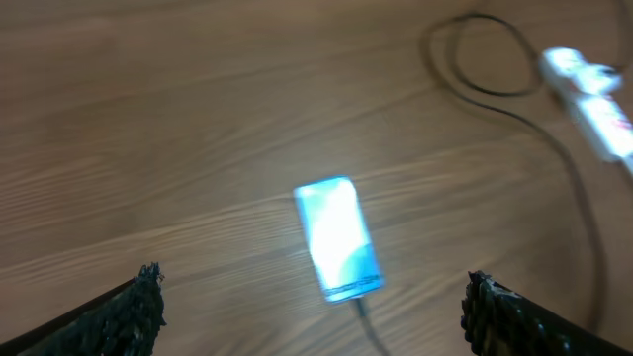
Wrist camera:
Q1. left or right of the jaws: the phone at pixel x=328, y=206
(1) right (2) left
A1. (1) right

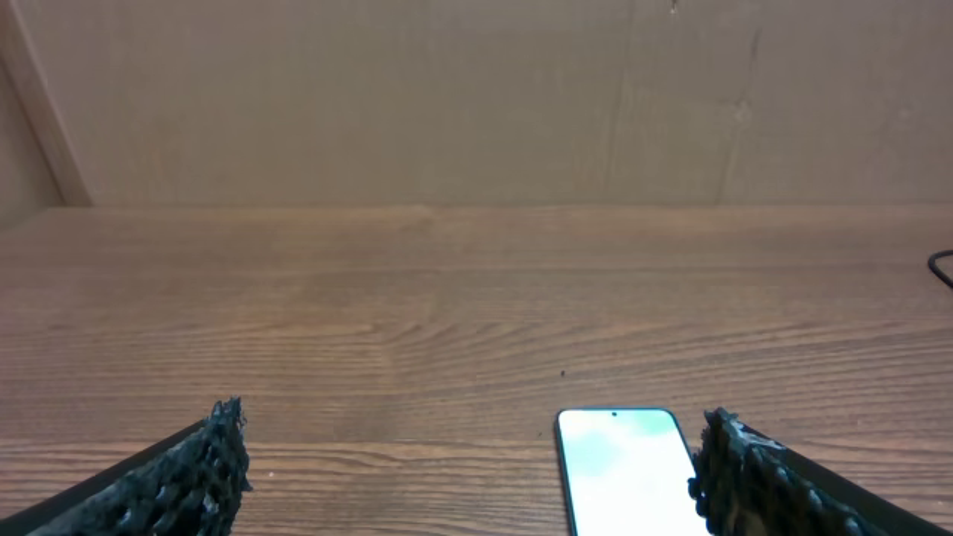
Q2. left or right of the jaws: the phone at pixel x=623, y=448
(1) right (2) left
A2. (1) right

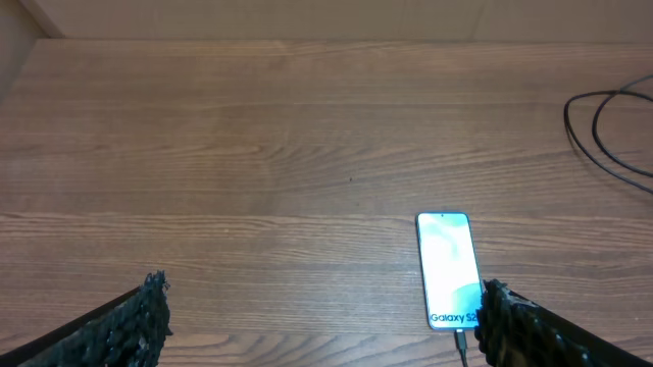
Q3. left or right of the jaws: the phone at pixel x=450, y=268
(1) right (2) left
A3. (1) right

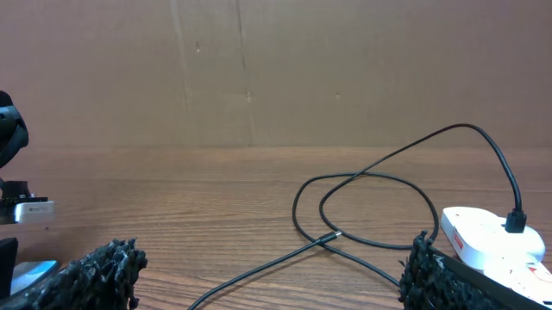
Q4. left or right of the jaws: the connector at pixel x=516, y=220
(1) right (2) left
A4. (1) right

